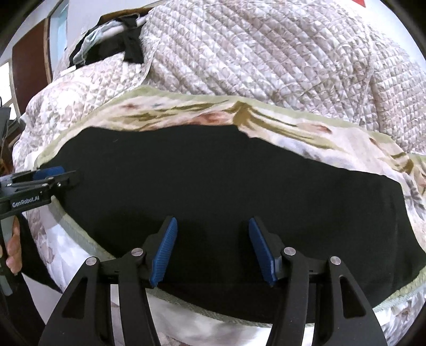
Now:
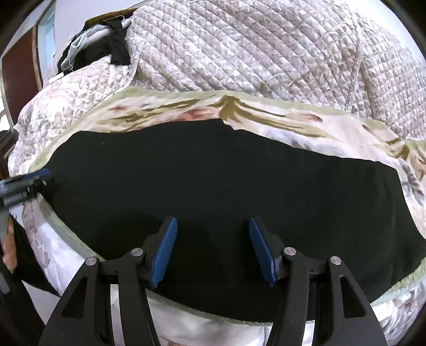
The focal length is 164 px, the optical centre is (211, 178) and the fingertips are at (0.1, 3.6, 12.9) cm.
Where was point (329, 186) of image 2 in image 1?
[338, 197]
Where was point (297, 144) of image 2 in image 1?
[308, 154]
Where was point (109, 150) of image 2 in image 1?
[119, 148]
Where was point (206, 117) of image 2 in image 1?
[220, 122]
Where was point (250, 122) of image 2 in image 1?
[263, 129]
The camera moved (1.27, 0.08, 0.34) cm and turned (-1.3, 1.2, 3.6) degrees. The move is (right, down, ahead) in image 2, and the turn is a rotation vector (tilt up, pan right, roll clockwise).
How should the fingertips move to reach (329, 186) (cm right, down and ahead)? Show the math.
Same point in image 1: (338, 197)
Lens distortion: too large to triangulate
Estimated depth ≈ 13.6 cm
Right of the camera ≈ 12.0 cm
Down from the camera ≈ 0.8 cm
From the fingertips = (right, down, depth) − fingertips = (12.0, 0.8, 13.6) − (0.1, 3.6, 12.9) = (11.9, -2.8, 0.7) cm
Between the fingers? no
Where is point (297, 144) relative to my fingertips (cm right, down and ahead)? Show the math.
Same point in image 1: (308, 154)
Lens distortion: too large to triangulate
Estimated depth ≈ 22.1 cm
Right of the camera ≈ 13.0 cm
Down from the camera ≈ -5.2 cm
From the fingertips = (right, down, depth) − fingertips = (13.0, -5.2, 22.1) − (0.1, 3.6, 12.9) = (12.9, -8.8, 9.2) cm
Between the fingers? no
